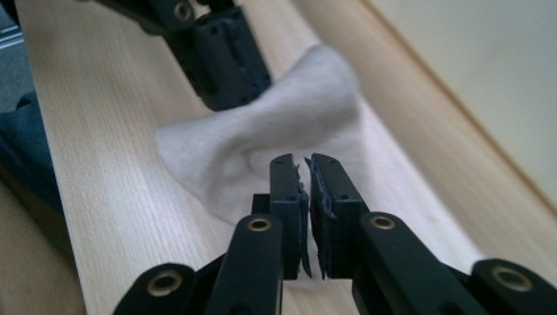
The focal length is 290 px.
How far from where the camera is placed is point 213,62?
0.315 feet

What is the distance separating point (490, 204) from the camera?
0.141 metres

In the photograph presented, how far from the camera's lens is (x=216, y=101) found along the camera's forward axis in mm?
104

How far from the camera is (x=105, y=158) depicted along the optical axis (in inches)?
5.92

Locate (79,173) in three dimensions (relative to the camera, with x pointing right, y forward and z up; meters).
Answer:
(-0.103, 0.147, -0.008)

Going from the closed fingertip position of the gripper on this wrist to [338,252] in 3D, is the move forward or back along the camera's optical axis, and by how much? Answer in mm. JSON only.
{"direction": "back", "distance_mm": 46}

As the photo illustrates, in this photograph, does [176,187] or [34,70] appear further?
[34,70]

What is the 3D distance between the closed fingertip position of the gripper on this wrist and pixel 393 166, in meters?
0.063

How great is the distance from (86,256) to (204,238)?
0.055 m

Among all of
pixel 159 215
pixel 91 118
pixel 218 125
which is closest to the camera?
pixel 218 125

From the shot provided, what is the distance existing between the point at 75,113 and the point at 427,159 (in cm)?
19.6

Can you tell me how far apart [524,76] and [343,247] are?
0.383ft

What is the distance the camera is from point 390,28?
18.0 centimetres

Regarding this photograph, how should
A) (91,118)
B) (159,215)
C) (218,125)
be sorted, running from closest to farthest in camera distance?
(218,125) → (159,215) → (91,118)

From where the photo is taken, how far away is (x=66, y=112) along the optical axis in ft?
0.528

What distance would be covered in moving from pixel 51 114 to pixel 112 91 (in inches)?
1.37

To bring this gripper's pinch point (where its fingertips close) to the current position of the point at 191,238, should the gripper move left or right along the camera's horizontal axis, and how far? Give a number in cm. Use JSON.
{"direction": "left", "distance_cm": 5.0}

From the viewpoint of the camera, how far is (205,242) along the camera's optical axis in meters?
0.134

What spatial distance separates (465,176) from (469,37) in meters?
0.068

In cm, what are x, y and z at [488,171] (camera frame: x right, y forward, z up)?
(11.0, 14.8, -0.7)

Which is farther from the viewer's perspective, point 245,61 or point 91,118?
point 91,118

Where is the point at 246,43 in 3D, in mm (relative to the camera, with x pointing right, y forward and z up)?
(-11, 105, 42)

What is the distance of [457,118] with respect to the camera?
15.9cm

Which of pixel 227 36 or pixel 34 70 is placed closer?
pixel 227 36

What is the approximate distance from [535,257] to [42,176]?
0.995 feet

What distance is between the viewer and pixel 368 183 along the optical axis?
0.144m

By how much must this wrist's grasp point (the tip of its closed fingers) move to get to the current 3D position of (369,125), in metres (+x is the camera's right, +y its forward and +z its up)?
(0.042, 0.045, 0.026)
